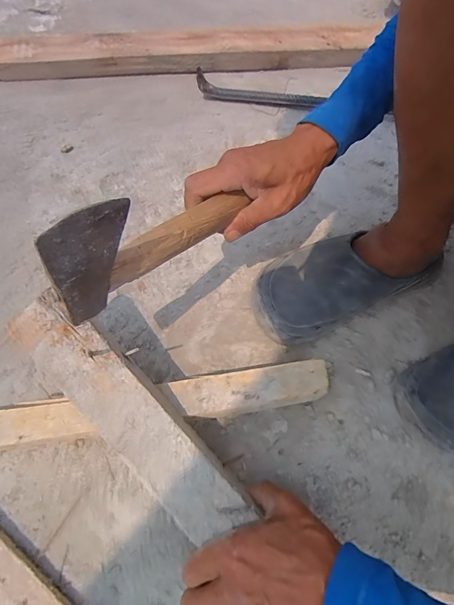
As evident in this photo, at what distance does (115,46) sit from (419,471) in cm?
76.4

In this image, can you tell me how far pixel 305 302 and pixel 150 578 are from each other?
1.037ft

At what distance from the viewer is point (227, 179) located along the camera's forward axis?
32.0 centimetres

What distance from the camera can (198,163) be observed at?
564 mm

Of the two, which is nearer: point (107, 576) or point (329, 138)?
point (329, 138)

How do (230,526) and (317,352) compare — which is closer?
(230,526)

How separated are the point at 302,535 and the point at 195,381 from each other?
0.160 meters

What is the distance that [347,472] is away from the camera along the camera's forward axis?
1.378 feet

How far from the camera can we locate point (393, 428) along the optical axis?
17.13 inches

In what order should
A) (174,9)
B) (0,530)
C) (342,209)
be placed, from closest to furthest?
(0,530) → (342,209) → (174,9)

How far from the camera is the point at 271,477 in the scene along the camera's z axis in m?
0.415

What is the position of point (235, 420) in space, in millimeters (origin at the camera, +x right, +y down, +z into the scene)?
(10, 132, 436)

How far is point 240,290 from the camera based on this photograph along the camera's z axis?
1.616 ft

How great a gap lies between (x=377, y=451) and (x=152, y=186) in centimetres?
46.2

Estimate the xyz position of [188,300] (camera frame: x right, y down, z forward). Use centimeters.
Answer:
(-5.1, -0.5, 48.4)

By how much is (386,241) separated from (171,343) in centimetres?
28.2

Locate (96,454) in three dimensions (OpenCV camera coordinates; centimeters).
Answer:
(-14.3, 16.4, 42.3)

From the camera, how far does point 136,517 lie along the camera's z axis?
40.2cm

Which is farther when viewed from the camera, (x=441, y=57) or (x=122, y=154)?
(x=122, y=154)

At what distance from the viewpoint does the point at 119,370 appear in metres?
0.340

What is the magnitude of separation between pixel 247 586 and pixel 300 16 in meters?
0.890

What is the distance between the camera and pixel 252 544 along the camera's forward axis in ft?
1.047

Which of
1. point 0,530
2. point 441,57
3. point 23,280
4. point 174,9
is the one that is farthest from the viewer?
point 174,9
